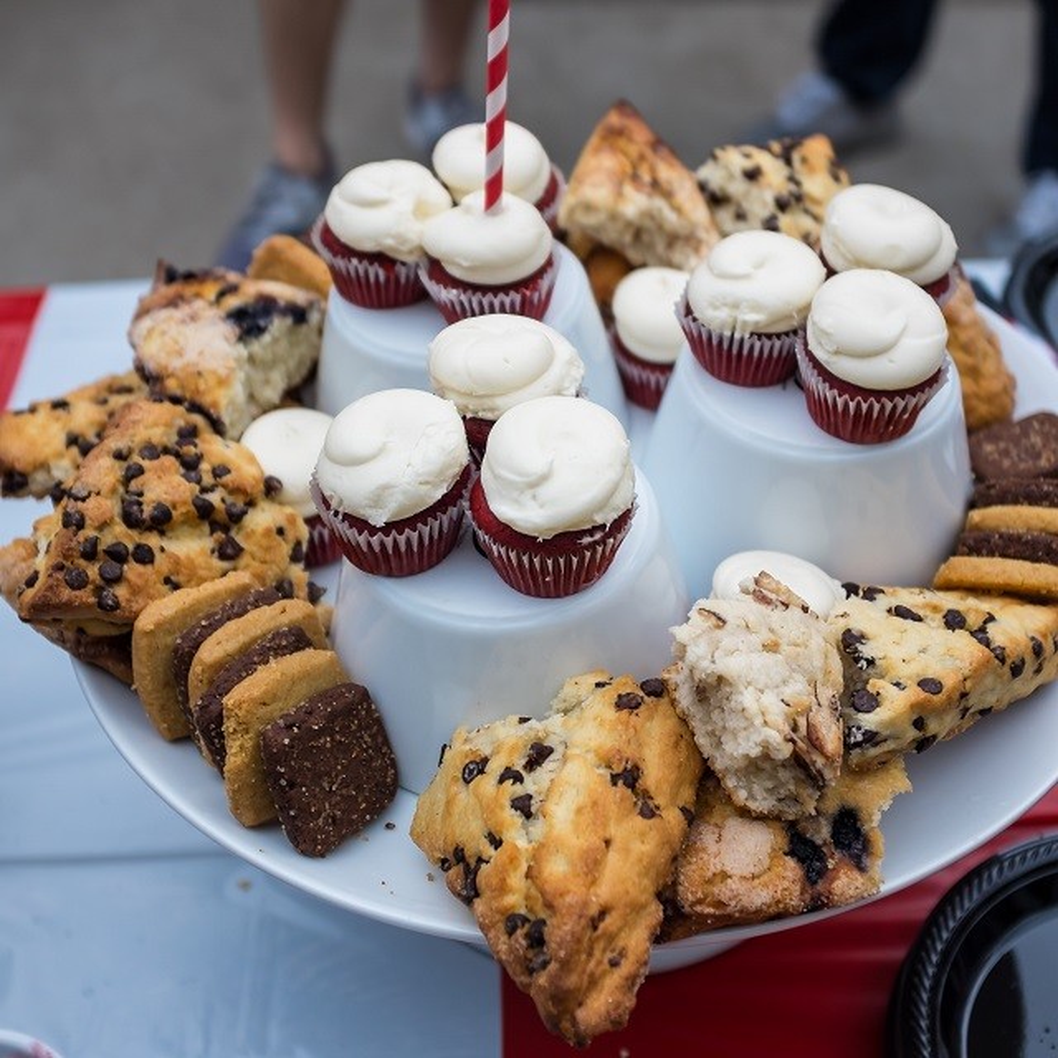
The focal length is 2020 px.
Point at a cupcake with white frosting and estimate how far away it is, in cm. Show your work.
Position in the image: (554, 495)
Opposite edges: (538, 597), (569, 397)
Span in the image = sqrt((569 - 538)**2 + (597 - 397)**2) = 202 px
True span ~ 5.5 cm
Distance = focal length * true span / span in the image = 2020 * 5.5 / 202 = 55.0 cm
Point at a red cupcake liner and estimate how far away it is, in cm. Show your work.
Position in the image: (546, 556)
Opposite edges: (476, 541), (612, 561)
Span in the image = sqrt((612 - 476)**2 + (561 - 541)**2) = 137 px
True span ~ 3.8 cm
Distance = focal length * true span / span in the image = 2020 * 3.8 / 137 = 56.0 cm
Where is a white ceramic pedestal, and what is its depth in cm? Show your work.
Position in the image: (501, 637)
Opposite edges: (352, 676), (683, 587)
Span in the image = sqrt((683 - 352)**2 + (676 - 587)**2) = 343 px
True span ~ 9.8 cm
Distance = focal length * true span / span in the image = 2020 * 9.8 / 343 = 57.7 cm
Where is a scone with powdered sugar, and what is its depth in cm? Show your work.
Position in the image: (761, 696)
Opposite edges: (743, 586), (792, 817)
Span in the image = sqrt((792 - 743)**2 + (817 - 586)**2) = 236 px
True span ~ 6.4 cm
Distance = focal length * true span / span in the image = 2020 * 6.4 / 236 = 54.8 cm
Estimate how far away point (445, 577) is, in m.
0.581
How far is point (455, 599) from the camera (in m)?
0.575
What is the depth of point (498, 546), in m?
0.557
